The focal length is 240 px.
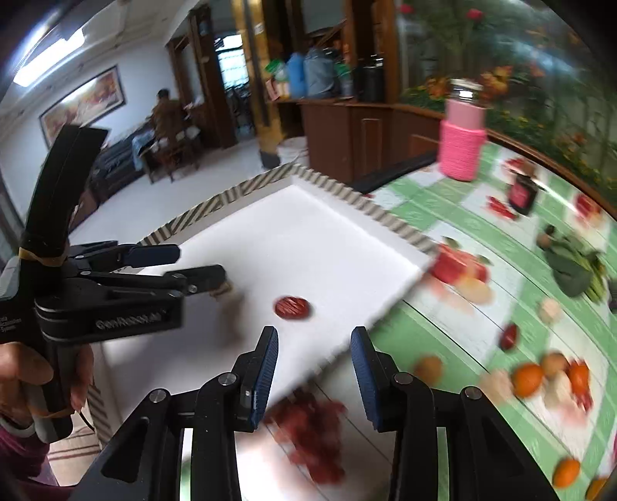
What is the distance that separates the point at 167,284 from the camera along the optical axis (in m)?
0.118

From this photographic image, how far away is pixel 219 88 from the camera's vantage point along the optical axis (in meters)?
2.450

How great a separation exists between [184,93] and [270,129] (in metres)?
3.047

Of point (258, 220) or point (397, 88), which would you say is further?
point (397, 88)

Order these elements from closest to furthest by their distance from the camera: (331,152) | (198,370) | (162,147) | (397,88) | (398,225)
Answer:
1. (198,370)
2. (398,225)
3. (397,88)
4. (331,152)
5. (162,147)

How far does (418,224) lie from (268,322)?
213 mm

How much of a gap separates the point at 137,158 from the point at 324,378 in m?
3.796

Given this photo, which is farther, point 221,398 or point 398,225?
point 398,225

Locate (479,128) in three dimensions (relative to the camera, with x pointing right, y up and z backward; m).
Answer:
(0.281, 0.243, -0.264)

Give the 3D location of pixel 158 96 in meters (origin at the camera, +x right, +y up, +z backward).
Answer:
(-1.889, 2.208, -1.867)

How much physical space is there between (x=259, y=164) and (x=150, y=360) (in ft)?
8.451

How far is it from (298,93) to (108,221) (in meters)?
2.741

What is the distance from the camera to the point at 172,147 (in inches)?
90.22

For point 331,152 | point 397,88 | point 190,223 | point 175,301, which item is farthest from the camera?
point 331,152

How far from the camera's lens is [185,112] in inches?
113.62

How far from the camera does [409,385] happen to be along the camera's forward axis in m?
0.069

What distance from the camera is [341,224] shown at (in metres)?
0.264

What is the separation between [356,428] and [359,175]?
1522 millimetres

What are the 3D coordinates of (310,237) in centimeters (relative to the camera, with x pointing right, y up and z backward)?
(0.0, 4.0, -25.5)

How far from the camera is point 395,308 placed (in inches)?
7.83

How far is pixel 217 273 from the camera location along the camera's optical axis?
16.6 cm

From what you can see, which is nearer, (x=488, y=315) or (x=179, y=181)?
(x=488, y=315)

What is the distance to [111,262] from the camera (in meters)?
0.141
